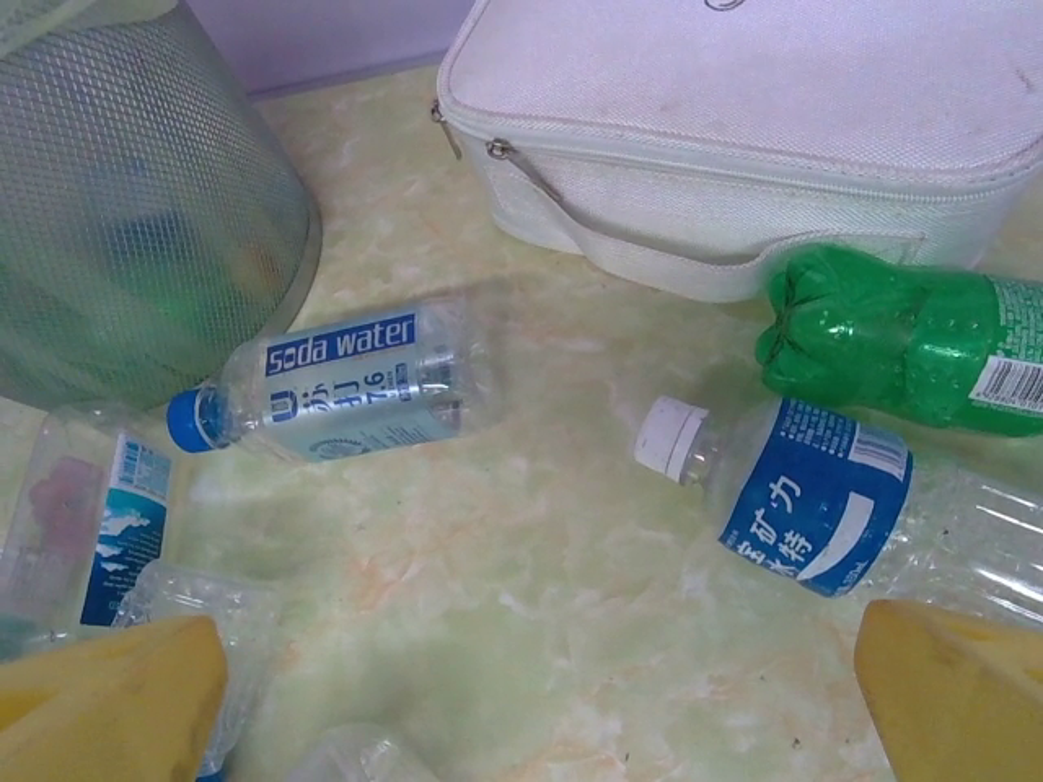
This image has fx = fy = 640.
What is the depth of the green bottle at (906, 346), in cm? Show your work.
Physical size ≈ 5.6 cm
Edge pixels: (894, 415), (921, 267)
Size in the image = √((921 - 894)² + (415 - 267)²) = 150 px
Depth = focal length × physical size / size in the image = 640 × 5.6 / 150 = 23.9 cm
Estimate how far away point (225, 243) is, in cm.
31.5
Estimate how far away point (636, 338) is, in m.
0.32
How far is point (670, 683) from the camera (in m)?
0.25
